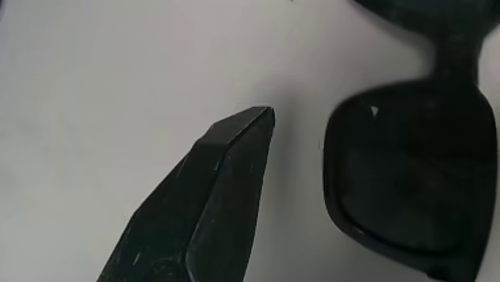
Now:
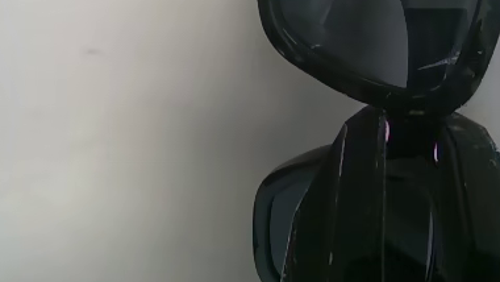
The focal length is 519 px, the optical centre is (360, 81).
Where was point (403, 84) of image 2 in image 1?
moved
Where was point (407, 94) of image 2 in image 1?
moved
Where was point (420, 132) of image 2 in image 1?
moved
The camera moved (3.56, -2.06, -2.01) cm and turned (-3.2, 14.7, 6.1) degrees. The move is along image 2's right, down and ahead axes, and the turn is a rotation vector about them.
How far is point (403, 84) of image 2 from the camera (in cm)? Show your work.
Same point in image 1: it moved, so can't triangulate
Depth ≈ 11.3 cm
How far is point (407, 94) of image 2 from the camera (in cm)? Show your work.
Same point in image 1: it moved, so can't triangulate
Depth ≈ 11.3 cm
